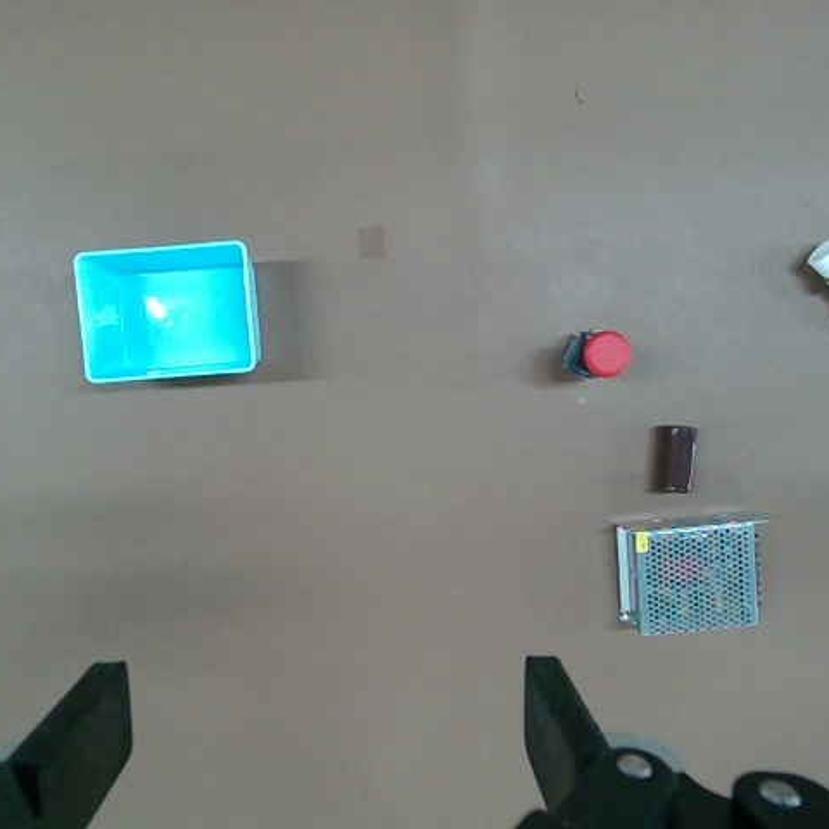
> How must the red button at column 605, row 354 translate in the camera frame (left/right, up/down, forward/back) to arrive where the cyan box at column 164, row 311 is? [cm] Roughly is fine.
left: 38, then up: 5, then forward: 7
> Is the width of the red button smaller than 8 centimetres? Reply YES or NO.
YES
